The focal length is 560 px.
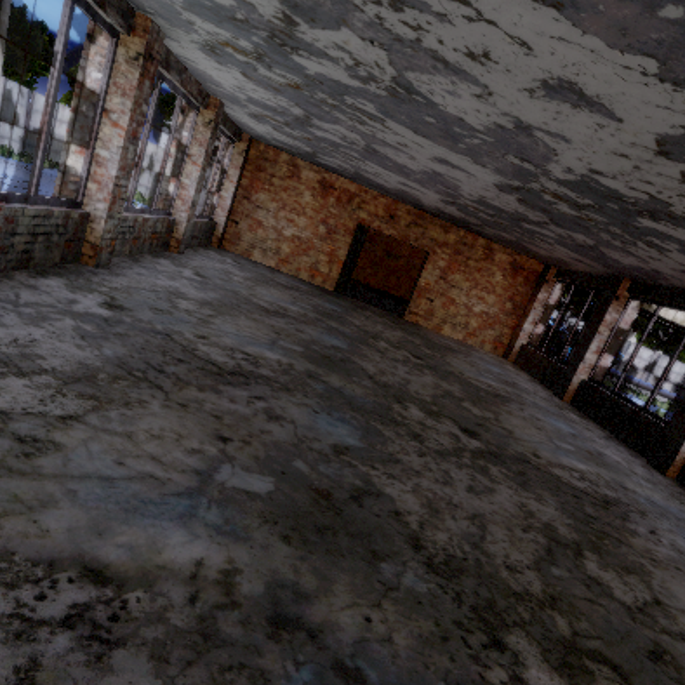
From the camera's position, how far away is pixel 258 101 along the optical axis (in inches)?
413

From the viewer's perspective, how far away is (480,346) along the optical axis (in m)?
18.4

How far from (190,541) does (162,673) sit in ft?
2.85

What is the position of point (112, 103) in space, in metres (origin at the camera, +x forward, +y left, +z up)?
(7.88, 2.92, 2.98)

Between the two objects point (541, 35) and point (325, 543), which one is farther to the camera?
point (541, 35)

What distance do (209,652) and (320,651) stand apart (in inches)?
19.4

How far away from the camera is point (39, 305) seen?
18.6 feet

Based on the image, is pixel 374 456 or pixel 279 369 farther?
pixel 279 369

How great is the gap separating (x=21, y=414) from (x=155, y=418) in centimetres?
86

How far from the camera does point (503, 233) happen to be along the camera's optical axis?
47.7 feet

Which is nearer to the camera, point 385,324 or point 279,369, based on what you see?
point 279,369

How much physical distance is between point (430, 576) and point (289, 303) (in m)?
9.15

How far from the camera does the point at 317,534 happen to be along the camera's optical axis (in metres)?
3.26

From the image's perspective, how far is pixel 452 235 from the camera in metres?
17.7

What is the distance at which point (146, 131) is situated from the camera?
9.70m

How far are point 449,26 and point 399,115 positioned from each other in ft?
10.1

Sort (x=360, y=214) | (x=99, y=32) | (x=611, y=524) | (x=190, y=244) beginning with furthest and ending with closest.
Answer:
(x=360, y=214) > (x=190, y=244) > (x=99, y=32) > (x=611, y=524)

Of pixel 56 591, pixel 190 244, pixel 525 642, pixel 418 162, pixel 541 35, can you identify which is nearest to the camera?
pixel 56 591

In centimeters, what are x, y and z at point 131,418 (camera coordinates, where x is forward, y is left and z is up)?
(394, 146, -55)

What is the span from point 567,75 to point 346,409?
3.57m

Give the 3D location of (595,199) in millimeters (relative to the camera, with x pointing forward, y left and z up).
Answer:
(6984, -3134, 1718)

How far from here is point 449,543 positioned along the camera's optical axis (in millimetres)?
3745

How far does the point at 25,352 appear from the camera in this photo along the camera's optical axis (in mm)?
4429
